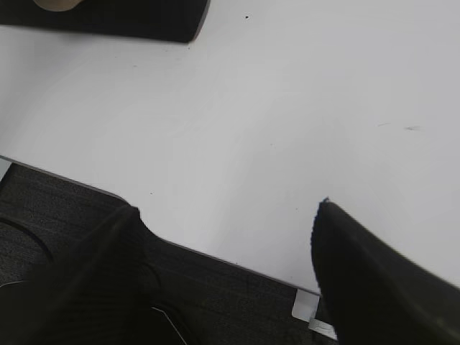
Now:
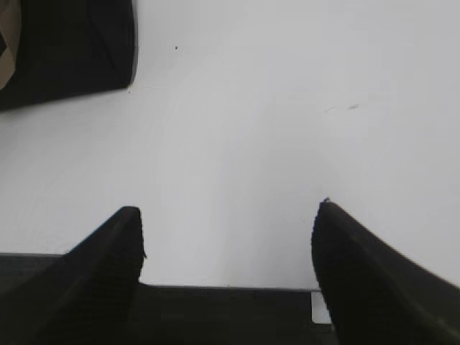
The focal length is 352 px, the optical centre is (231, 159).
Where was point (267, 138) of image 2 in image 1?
[312, 134]
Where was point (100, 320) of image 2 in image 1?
on the gripper
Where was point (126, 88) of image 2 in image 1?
[187, 44]
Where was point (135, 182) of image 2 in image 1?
[172, 140]
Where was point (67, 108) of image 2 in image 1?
[125, 47]
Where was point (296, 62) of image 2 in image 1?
[363, 66]
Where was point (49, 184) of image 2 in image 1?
[90, 117]
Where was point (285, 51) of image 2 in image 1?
[356, 52]
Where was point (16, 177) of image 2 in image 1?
[60, 100]
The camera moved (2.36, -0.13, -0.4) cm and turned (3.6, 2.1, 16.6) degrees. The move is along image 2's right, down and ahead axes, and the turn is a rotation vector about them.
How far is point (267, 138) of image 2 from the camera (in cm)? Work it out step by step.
Match in image 1: (312, 134)
Lens distortion: small
With the camera's turn undone = (312, 134) rotated by (-3.6, -2.1, -16.6) degrees = (291, 136)
Shift in x = 291 - 267 = 24 px
Pixels from centre = 291 - 231 = 60 px
Depth = (focal length × move right - pixels from centre × move ahead) / shift = (352 × 2.36 - 60 × (-0.4)) / 24 = (830.72 - (-24)) / 24 = 854.72 / 24 = 35.6 cm
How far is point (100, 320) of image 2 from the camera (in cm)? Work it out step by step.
Match in image 1: it moves with the camera, so can't triangulate
Depth ≈ 8.5 cm
